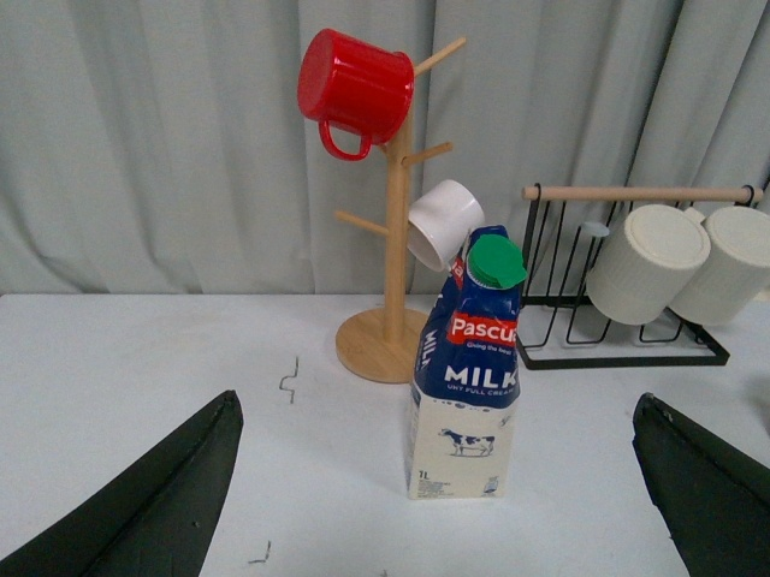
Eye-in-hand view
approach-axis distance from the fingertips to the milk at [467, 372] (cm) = 14.9
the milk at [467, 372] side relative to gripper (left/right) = right
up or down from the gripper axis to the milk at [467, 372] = down
